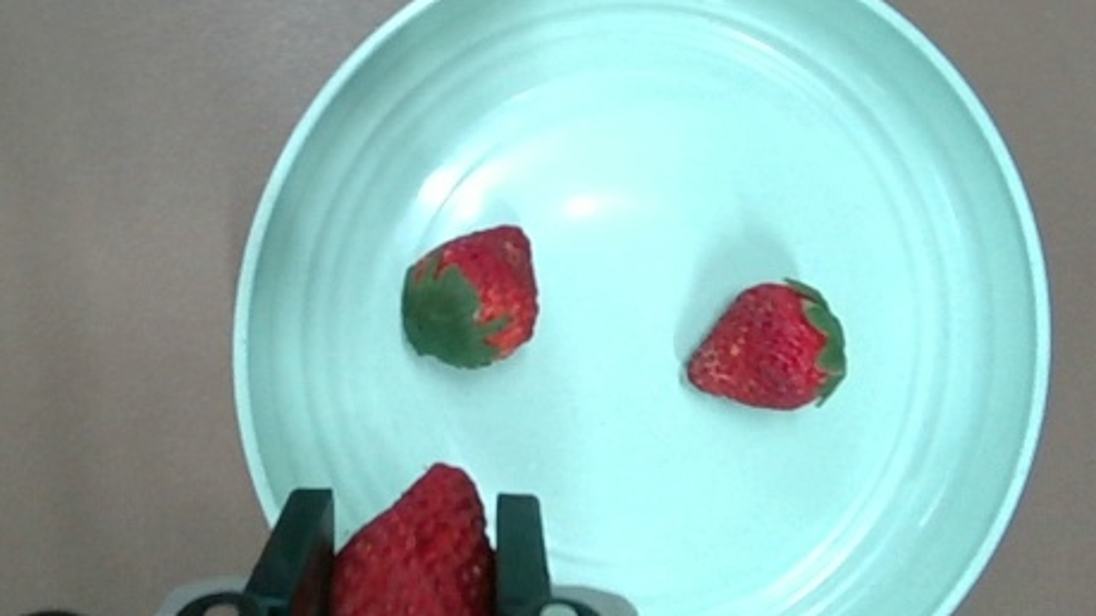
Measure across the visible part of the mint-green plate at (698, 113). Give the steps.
Actual span ≈ 19.6 cm
Opposite edges: (285, 151), (1043, 407)
Apparent span = √((1043 − 285)² + (407 − 151)²) = 800 px
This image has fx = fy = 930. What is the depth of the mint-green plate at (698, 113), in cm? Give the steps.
Depth = focal length × actual span ÷ apparent span = 930 × 19.6 ÷ 800 = 22.8 cm
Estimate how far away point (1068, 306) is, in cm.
25.9
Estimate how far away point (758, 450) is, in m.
0.244
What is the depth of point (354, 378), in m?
0.229
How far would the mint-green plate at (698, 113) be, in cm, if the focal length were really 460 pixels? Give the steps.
Depth = focal length × actual span ÷ apparent span = 460 × 19.6 ÷ 800 = 11.3 cm
